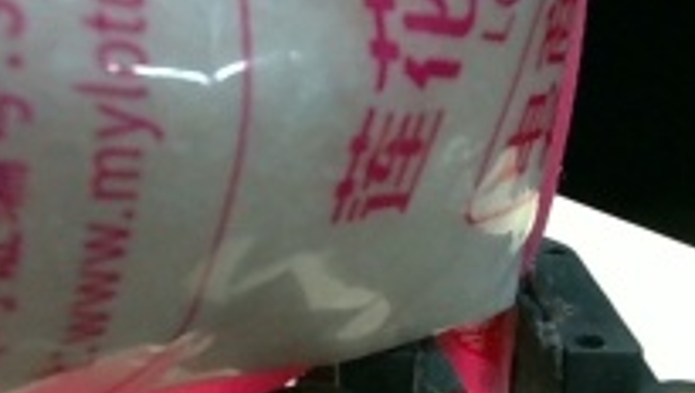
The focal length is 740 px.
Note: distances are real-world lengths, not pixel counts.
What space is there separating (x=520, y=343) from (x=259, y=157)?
0.045m

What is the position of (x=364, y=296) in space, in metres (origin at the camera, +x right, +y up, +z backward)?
(0.002, -0.010, -0.073)

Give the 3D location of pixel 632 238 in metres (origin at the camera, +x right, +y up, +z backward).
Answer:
(0.125, -0.019, -0.316)

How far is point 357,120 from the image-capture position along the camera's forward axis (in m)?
0.061

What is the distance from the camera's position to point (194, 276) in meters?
0.061

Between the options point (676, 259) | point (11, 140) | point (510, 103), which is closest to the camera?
point (11, 140)

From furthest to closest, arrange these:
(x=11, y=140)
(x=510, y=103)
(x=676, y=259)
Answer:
(x=676, y=259)
(x=510, y=103)
(x=11, y=140)

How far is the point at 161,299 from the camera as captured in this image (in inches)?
2.40

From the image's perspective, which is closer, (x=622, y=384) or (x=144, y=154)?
(x=144, y=154)

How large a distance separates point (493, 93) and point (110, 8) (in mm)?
34

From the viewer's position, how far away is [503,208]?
77 millimetres

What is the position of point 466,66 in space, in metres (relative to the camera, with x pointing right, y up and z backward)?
(0.010, 0.011, -0.065)

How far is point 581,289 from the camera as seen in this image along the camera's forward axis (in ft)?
0.289

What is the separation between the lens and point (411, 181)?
2.65 inches

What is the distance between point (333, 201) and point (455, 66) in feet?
0.052

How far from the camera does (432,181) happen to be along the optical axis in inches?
2.71

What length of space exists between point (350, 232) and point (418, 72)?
0.050 ft

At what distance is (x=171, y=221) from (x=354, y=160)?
0.016 meters

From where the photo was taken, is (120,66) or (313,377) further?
(313,377)

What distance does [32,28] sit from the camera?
0.048 meters

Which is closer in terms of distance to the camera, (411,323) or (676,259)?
(411,323)

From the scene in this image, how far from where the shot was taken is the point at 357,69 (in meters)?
0.060
